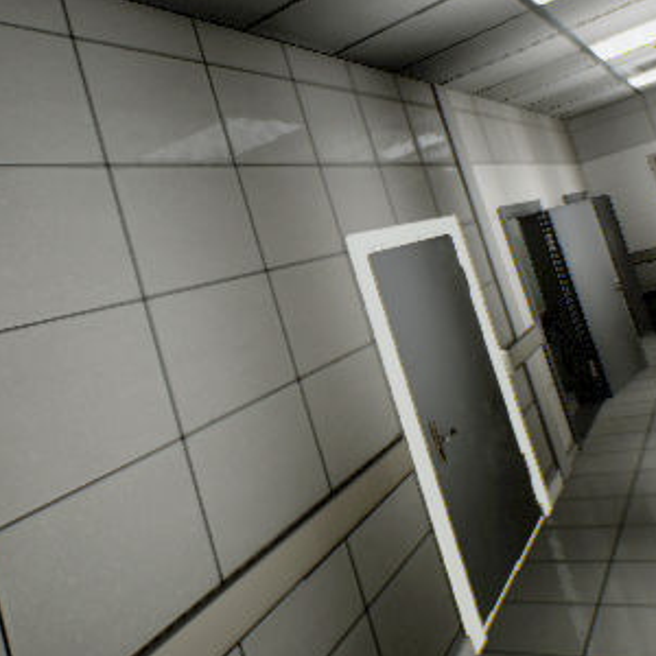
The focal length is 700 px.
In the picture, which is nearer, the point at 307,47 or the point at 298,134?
the point at 298,134

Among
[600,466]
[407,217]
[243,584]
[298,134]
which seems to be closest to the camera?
[243,584]

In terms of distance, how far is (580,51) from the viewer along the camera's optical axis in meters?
6.40

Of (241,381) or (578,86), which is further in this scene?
(578,86)

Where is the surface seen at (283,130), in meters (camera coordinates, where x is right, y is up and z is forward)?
(-0.24, 1.01, 3.48)

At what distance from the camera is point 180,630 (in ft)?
7.02

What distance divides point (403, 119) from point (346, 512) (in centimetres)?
303

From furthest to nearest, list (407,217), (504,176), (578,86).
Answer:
(578,86), (504,176), (407,217)

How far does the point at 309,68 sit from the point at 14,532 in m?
3.03

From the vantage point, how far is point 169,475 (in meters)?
2.29

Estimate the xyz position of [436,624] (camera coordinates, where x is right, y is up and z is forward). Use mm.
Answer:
(462, -1374, 3696)

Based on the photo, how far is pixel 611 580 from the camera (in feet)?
14.5

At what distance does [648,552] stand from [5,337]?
4.05m

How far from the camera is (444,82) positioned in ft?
19.5

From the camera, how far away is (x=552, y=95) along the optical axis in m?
8.31

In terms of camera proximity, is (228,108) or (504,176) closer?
(228,108)

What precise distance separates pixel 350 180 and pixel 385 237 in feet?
1.33

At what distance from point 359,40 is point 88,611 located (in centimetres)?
341

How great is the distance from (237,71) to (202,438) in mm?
1779

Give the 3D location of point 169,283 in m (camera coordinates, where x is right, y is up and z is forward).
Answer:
(-0.58, 0.17, 2.48)

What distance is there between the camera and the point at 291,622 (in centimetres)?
271

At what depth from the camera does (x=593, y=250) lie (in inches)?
340

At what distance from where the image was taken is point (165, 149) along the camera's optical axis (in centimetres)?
261
